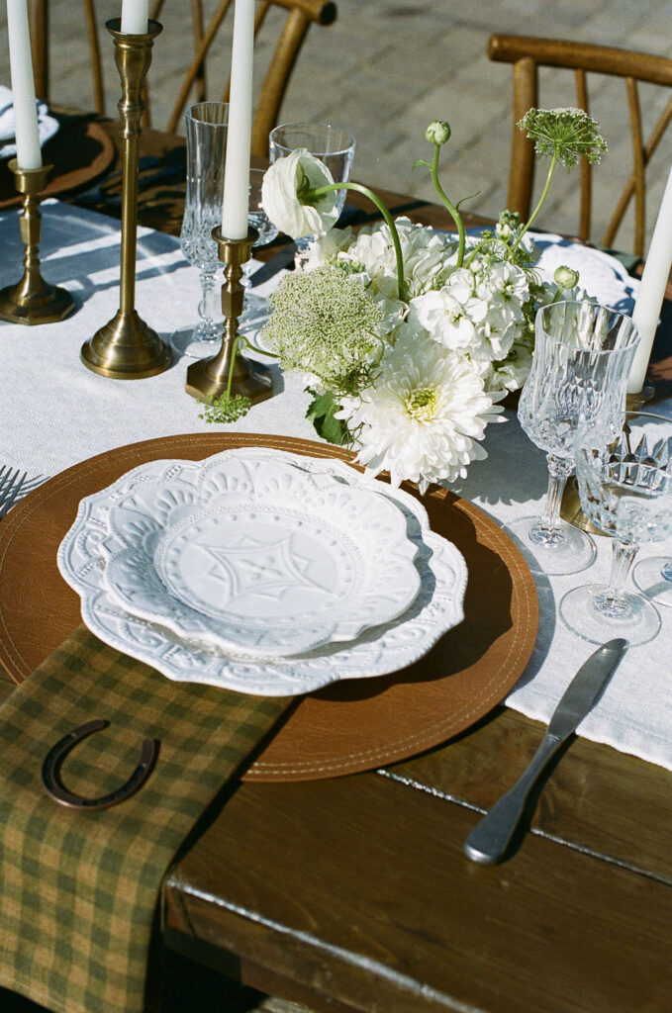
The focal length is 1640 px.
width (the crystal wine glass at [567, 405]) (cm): 7.0
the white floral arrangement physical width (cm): 26.3
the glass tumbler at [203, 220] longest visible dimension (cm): 21.0
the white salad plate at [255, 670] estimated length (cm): 24.8
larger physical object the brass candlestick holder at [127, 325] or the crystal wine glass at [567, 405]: brass candlestick holder
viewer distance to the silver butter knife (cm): 100.0
